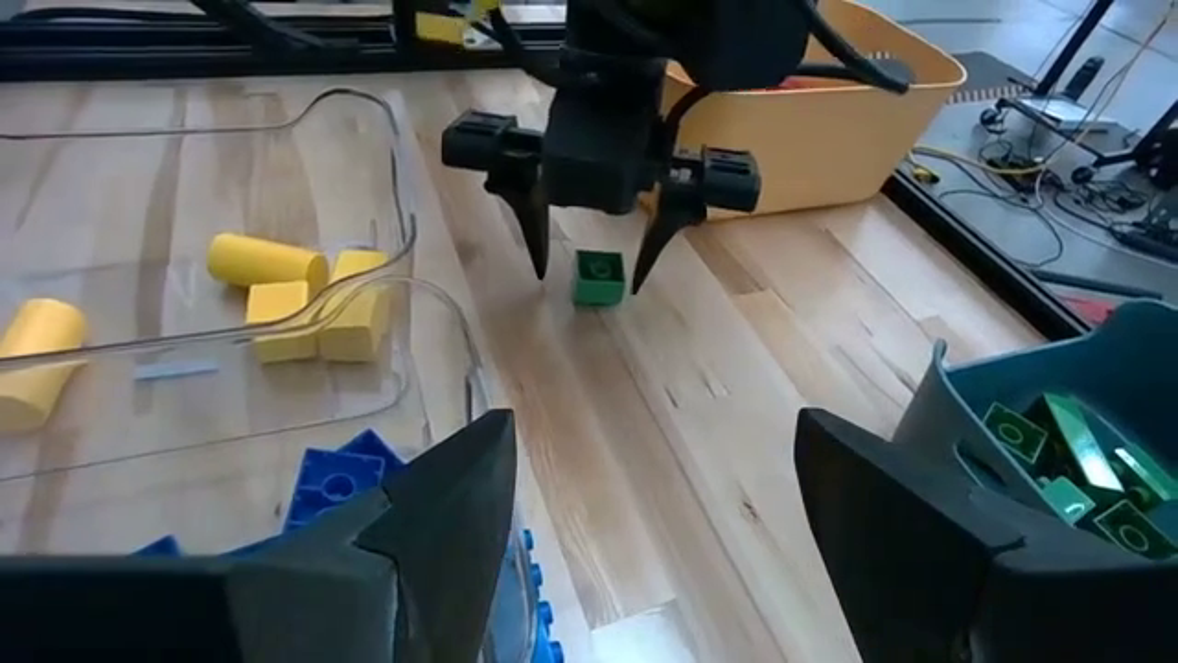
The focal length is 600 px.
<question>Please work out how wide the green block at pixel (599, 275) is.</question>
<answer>Approximately 33 millimetres</answer>
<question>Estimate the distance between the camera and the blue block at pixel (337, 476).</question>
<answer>Approximately 239 millimetres</answer>
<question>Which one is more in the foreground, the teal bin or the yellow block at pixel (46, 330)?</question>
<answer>The yellow block</answer>
